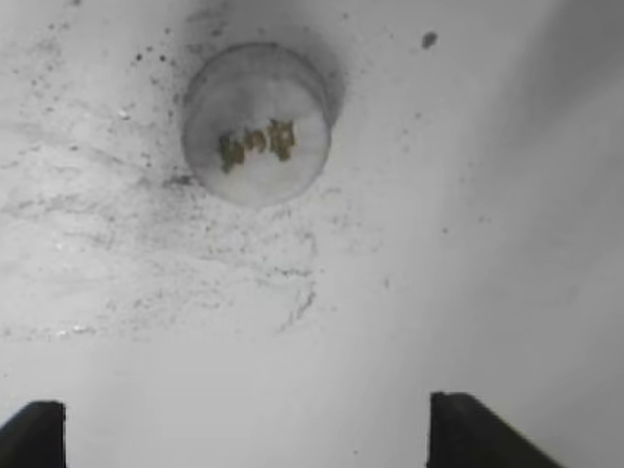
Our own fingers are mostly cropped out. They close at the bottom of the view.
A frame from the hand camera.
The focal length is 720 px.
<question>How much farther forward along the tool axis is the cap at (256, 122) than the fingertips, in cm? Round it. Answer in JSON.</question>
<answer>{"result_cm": 4}</answer>
